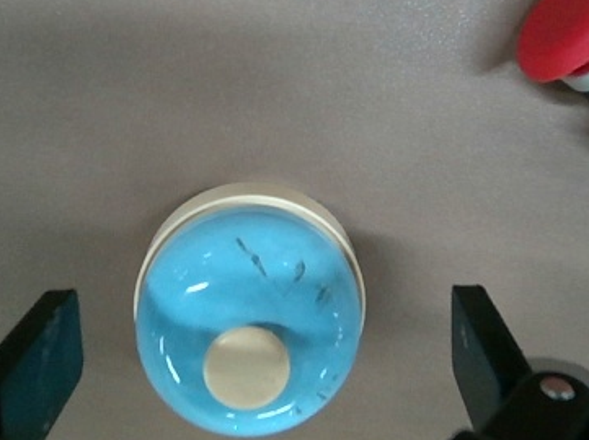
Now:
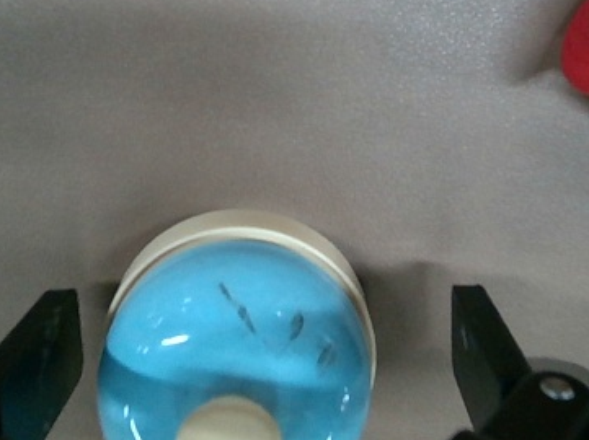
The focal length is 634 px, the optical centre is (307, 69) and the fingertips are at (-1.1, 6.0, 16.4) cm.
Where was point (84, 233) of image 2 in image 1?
[115, 205]
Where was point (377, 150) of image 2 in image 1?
[365, 131]
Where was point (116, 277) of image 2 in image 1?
[144, 242]
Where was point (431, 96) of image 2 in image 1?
[409, 85]
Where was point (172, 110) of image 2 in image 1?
[191, 99]
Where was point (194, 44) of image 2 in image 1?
[210, 44]
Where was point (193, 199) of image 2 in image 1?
[210, 173]
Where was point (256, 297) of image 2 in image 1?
[266, 248]
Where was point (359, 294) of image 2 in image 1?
[351, 251]
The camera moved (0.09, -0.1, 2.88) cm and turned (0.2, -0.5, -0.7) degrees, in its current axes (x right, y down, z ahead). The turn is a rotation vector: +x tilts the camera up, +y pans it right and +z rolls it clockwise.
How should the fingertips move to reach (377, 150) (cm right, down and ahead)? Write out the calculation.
In image 1: (365, 131)
Lens distortion: small
Without the rotation = (365, 131) rotated by (-0.2, 0.5, 0.7) degrees = (370, 134)
Parallax in y = 134 - 150 = -16 px
Pixels from centre = 134 - 69 = 65 px
Depth = (focal length * move down - pixels from centre * move ahead) / parallax = (634 * (-0.1) - 65 * 2.88) / (-16) = (-63.4 - 187.2) / (-16) = -250.6 / (-16) = 15.7 cm
Right of the camera = (x - centre x) * depth / focal length = (377 - 307) * 15.7 / 634 = 1.7 cm
Down from the camera = (y - centre y) * depth / focal length = (150 - 69) * 15.7 / 634 = 2.0 cm
From the fingertips = (right, down, depth) - fingertips = (1.7, 2.0, 15.7) - (-1.1, 6.0, 16.4) = (2.8, -4.0, -0.7) cm
If I closed now, would that point be between the fingertips? no
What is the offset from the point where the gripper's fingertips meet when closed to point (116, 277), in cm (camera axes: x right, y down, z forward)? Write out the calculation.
In image 1: (144, 242)
Lens distortion: small
Without the rotation = (144, 242) rotated by (-0.2, 0.5, 0.7) degrees = (148, 242)
Parallax in y = 242 - 277 = -35 px
Pixels from centre = 242 - 69 = 173 px
Depth = (focal length * move down - pixels from centre * move ahead) / parallax = (634 * (-0.1) - 173 * 2.88) / (-35) = (-63.4 - 498.24) / (-35) = -561.64 / (-35) = 16.0 cm
Right of the camera = (x - centre x) * depth / focal length = (116 - 307) * 16.0 / 634 = -4.8 cm
Down from the camera = (y - centre y) * depth / focal length = (277 - 69) * 16.0 / 634 = 5.2 cm
From the fingertips = (right, down, depth) - fingertips = (-4.8, 5.2, 16.0) - (-1.1, 6.0, 16.4) = (-3.7, -0.8, -0.4) cm
If I closed now, would that point be between the fingertips? maybe
